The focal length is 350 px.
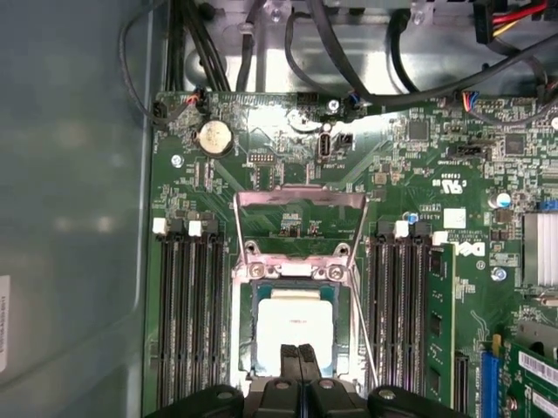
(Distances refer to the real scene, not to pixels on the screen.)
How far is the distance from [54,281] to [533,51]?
0.259 m

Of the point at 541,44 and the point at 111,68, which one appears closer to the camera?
the point at 111,68

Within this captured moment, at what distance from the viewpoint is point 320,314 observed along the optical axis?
198 millimetres

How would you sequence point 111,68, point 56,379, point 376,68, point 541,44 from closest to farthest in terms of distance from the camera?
point 56,379
point 111,68
point 541,44
point 376,68

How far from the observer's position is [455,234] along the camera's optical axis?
0.206 m

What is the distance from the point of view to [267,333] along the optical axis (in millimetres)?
198

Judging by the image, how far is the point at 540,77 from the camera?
207mm

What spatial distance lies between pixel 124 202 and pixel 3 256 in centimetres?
8.2

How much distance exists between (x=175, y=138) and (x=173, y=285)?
89 mm

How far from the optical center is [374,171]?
0.208 metres

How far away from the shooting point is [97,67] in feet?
0.500

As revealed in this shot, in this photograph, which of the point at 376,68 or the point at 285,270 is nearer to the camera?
the point at 285,270

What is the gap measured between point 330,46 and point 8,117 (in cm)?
12.6

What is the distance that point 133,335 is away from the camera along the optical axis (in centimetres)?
19.9

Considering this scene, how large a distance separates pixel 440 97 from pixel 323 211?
0.100 m

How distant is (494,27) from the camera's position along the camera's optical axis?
0.176 metres

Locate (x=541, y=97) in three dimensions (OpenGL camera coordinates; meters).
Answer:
(0.157, 0.069, -0.204)

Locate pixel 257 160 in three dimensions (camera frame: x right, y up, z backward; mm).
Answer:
(-13, 32, -211)

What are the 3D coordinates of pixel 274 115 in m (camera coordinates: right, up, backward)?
(-0.003, 0.060, -0.211)

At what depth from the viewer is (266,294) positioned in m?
0.201

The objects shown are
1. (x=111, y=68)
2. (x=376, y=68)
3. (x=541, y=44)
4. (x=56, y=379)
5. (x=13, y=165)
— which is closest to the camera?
(x=13, y=165)

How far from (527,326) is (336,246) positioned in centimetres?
10.5

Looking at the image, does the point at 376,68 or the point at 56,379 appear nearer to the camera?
the point at 56,379
